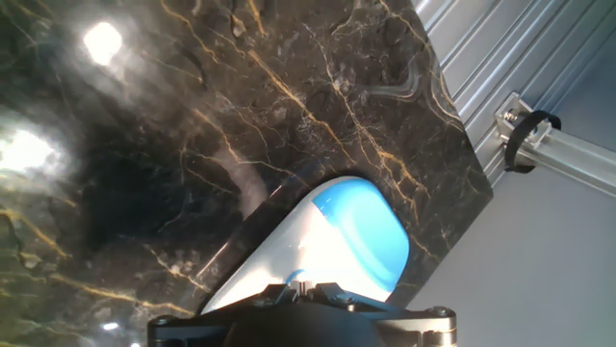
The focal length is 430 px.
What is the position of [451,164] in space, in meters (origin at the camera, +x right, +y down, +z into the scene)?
(0.130, -0.005, 0.403)

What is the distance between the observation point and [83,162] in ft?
0.65

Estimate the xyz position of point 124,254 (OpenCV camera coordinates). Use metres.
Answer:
(-0.099, 0.045, 0.232)

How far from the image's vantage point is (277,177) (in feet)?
0.90

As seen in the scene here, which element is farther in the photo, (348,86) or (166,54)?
(348,86)

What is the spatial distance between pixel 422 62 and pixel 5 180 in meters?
0.26

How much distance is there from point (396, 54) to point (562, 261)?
385 millimetres

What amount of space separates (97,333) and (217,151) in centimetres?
12.1

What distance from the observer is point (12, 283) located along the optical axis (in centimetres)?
20.2

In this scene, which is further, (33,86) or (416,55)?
(416,55)

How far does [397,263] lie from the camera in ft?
1.19

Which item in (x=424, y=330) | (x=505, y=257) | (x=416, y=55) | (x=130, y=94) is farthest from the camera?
(x=505, y=257)

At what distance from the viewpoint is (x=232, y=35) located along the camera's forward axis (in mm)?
214

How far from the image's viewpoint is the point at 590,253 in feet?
1.69

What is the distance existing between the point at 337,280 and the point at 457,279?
0.943 feet

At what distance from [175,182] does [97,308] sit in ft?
0.27

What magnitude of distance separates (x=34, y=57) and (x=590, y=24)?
50.5 centimetres

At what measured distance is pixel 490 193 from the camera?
48.3cm

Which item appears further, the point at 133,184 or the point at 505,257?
the point at 505,257

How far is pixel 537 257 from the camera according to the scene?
533 mm

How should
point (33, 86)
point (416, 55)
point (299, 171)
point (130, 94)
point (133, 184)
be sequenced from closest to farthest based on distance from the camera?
point (33, 86) < point (130, 94) < point (133, 184) < point (299, 171) < point (416, 55)

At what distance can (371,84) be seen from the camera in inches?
11.37

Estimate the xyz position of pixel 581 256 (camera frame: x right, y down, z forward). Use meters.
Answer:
(0.321, 0.104, 0.518)
